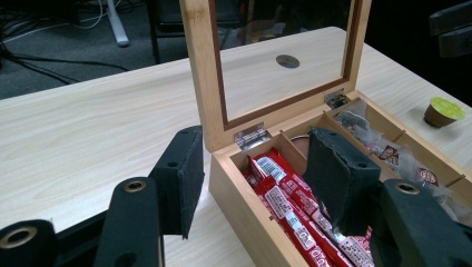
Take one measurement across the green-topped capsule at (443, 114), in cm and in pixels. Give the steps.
Actual span ≈ 4.8 cm
Opposite edges: (437, 127), (450, 101)
Span in the image = sqrt((450 - 437)^2 + (127 - 101)^2) = 29 px
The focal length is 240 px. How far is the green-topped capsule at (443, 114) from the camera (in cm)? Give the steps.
Distance = focal length * actual span / span in the image = 240 * 4.8 / 29 = 39.7 cm
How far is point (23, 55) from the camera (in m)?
1.363
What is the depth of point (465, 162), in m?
0.366
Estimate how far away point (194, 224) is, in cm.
25.8
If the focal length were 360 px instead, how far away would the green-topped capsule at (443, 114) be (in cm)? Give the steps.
Distance = focal length * actual span / span in the image = 360 * 4.8 / 29 = 59.6 cm
